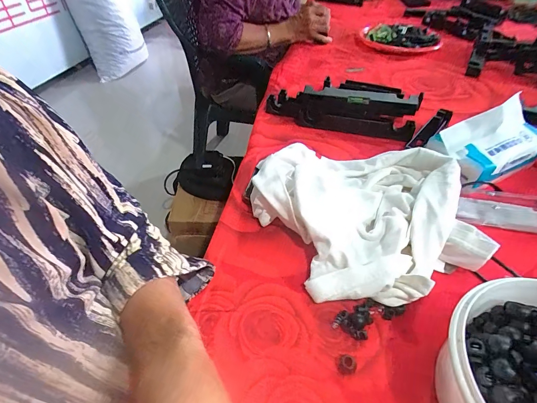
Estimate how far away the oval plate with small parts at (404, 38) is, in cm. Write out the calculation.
Edge pixels: (360, 40), (440, 37)
Real size: about 22.6 cm
Size in the image = sqrt((440 - 360)^2 + (40 - 37)^2) = 80 px
Focal length: about 310 px
Depth = focal length * real size / size in the image = 310 * 22.6 / 80 = 87.6 cm
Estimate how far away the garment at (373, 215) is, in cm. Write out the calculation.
Edge pixels: (261, 225), (484, 233)
Real size: about 27.4 cm
Size in the image = sqrt((484 - 261)^2 + (233 - 225)^2) = 223 px
Depth = focal length * real size / size in the image = 310 * 27.4 / 223 = 38.1 cm
